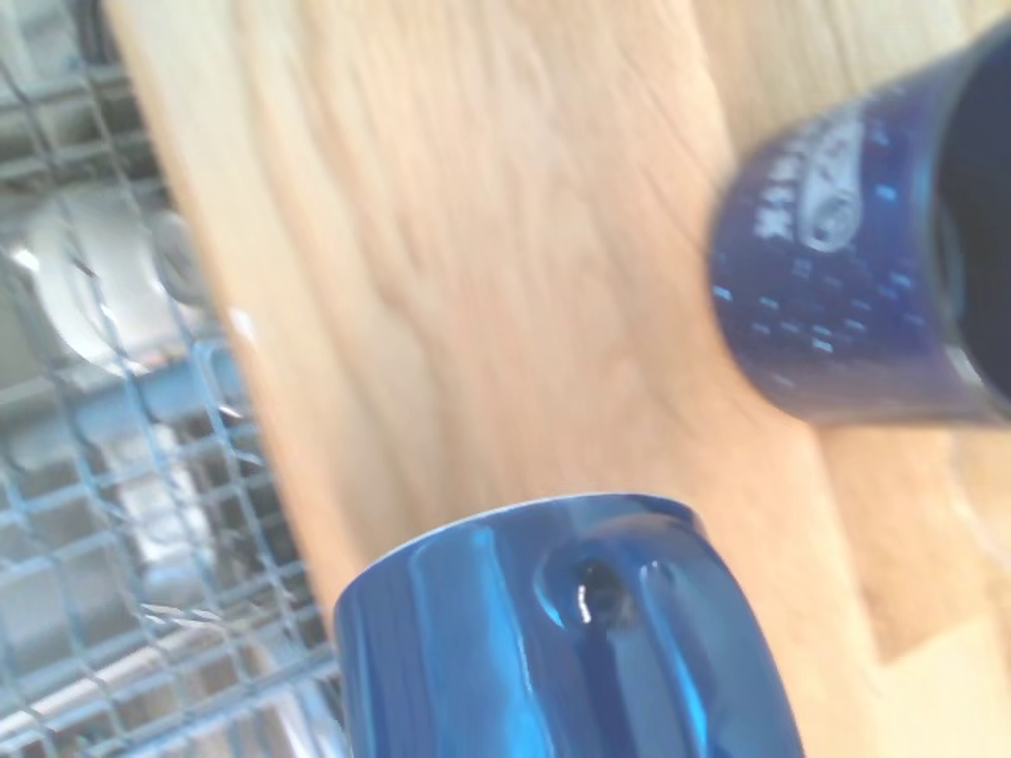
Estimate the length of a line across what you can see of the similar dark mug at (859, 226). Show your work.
Real size ≈ 8.3 cm
Edge pixels: (859, 100), (859, 422)
Size in the image = 422 − 100 = 322 px
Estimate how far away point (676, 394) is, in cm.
27.8
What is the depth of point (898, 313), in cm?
21.0
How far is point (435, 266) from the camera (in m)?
0.25
